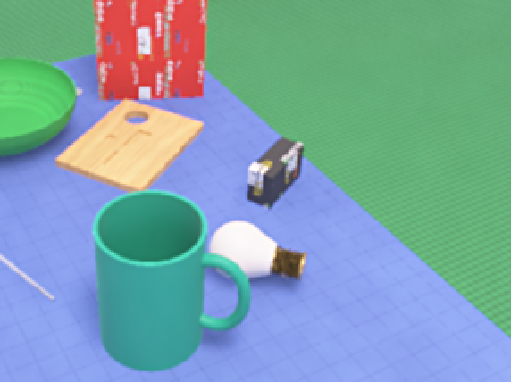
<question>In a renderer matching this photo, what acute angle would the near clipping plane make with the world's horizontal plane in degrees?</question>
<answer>52 deg</answer>
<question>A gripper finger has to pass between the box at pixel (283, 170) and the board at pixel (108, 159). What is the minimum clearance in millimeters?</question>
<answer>92 mm</answer>
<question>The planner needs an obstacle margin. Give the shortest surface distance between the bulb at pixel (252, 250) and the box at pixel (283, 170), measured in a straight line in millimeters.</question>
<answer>66 mm</answer>
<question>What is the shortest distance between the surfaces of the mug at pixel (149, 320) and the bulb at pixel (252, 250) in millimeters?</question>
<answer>32 mm</answer>
